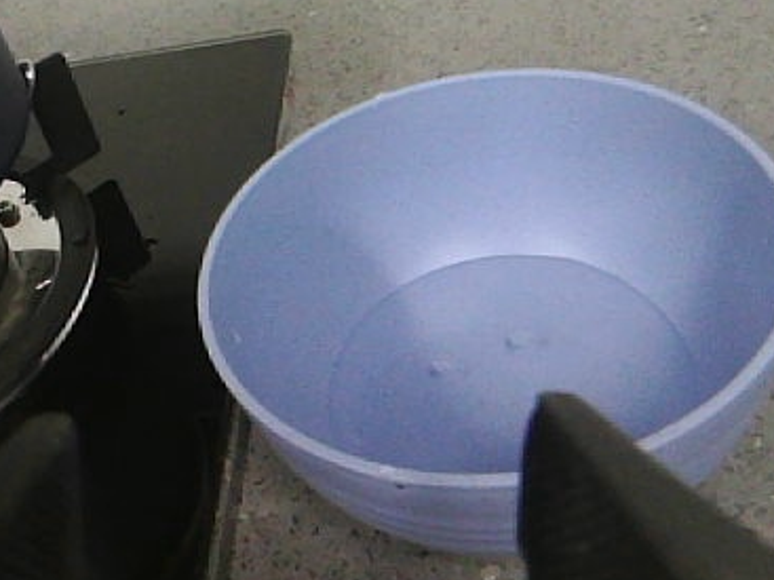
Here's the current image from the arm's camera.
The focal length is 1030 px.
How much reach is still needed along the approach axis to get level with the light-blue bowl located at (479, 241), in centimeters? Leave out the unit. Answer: 20.7
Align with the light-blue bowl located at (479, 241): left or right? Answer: right
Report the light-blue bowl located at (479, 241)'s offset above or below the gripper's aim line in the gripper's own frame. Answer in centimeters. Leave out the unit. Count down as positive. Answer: 5.9
